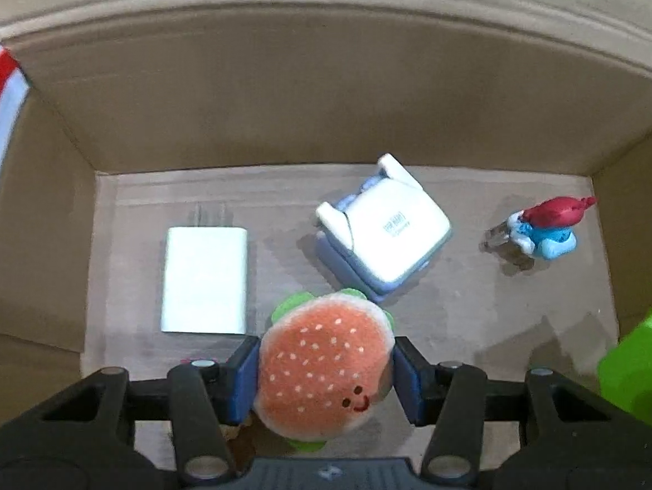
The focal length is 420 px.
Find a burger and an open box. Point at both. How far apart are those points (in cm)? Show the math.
Burger: at (325, 368), depth ≈ 13.5 cm
Open box: at (53, 221), depth ≈ 15.2 cm
Difference across the image ≈ 13.0 cm
Depth difference = 15.2 - 13.5 = 1.7 cm
Straight-line distance = √(difference across the image² + depth difference²) = √(13.0² + 1.7²) = 13.1 cm
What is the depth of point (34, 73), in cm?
11.8
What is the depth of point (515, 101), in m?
0.163
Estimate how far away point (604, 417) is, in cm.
6.8
